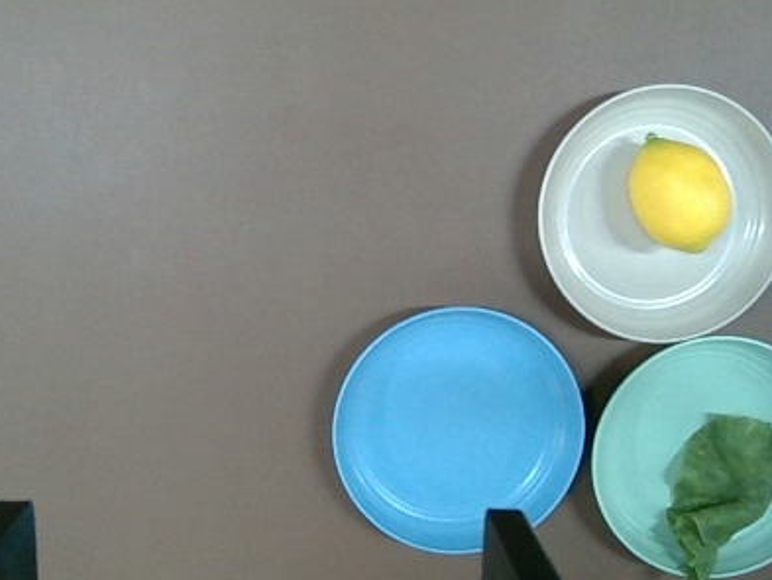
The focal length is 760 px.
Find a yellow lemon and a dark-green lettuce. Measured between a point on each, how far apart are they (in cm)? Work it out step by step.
Yellow lemon: pixel (680, 193), depth ≈ 54.7 cm
Dark-green lettuce: pixel (727, 482), depth ≈ 60.5 cm
Difference in the image plane ≈ 23.6 cm
Depth difference = 60.5 - 54.7 = 5.8 cm
Total distance = √(difference in the image plane² + depth difference²) = √(23.6² + 5.8²) = 24.3 cm
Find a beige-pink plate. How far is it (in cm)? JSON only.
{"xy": [588, 268], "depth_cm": 59.8}
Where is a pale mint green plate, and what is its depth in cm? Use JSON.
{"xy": [639, 496], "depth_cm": 61.5}
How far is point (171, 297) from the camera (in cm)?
60.8
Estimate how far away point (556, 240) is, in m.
0.590
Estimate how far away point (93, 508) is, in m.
0.623
